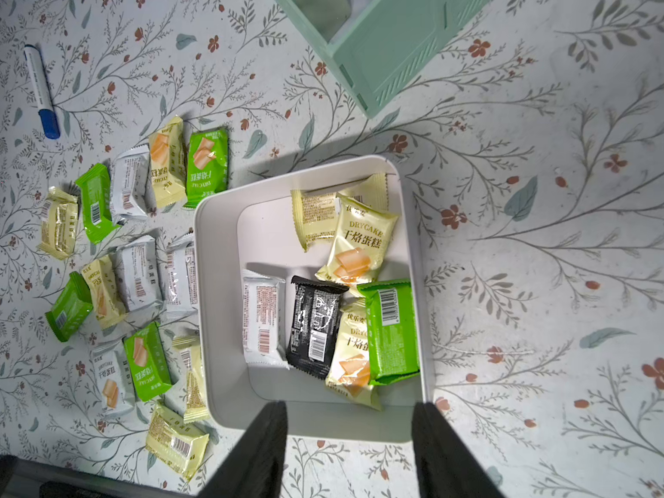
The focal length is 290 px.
Input: Gripper pointing at the black packet near (316,330) with under 2 in of offset from its axis? Format: JSON
Output: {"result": false}
Input: Are my finger tips less than 18 in off from the white packet near (262,322)? Format: JSON
Output: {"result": true}
Input: What depth would a depth sensor at the camera report for the black packet near (316,330), in inches? Format: JSON
Output: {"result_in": 10}
Input: how far to the green packet near (392,330) from the fingertips
Give it in inches. Format: JSON
Output: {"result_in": 5}
